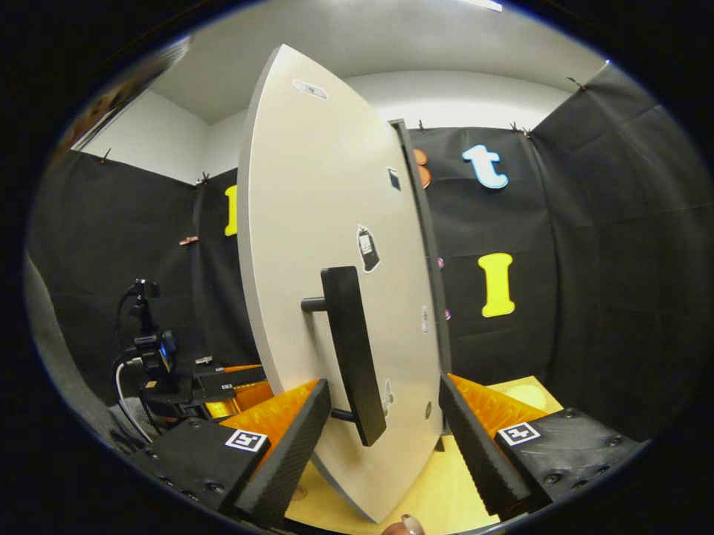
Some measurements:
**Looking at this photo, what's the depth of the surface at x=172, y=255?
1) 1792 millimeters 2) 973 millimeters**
2)

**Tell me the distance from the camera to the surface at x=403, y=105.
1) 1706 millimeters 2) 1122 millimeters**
2)

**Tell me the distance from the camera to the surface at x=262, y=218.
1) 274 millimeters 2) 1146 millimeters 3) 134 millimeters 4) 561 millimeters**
3)

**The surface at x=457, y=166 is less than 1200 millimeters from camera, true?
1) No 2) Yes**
2)

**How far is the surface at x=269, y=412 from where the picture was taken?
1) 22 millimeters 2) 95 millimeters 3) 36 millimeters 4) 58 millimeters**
2)

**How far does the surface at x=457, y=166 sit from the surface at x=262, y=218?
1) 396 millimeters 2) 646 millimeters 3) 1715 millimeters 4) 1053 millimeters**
4)

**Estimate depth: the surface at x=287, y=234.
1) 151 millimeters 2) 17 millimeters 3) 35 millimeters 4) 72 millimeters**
1)

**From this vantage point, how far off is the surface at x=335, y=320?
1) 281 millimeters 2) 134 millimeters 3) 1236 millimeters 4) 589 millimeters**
2)

